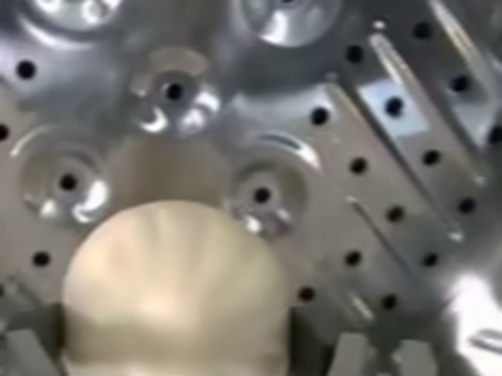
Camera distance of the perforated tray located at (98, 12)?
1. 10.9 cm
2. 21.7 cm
2
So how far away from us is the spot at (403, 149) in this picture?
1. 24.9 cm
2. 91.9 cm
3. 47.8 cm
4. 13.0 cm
1
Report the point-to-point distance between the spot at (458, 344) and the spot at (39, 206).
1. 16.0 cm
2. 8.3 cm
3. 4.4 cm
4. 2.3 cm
1
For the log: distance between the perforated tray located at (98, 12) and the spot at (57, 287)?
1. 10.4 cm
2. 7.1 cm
1
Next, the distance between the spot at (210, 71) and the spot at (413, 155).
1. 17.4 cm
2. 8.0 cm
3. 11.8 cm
2
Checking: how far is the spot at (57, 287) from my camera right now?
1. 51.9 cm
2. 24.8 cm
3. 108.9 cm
2
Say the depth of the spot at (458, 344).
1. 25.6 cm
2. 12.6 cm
1
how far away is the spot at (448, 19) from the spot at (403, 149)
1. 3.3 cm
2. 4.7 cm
2
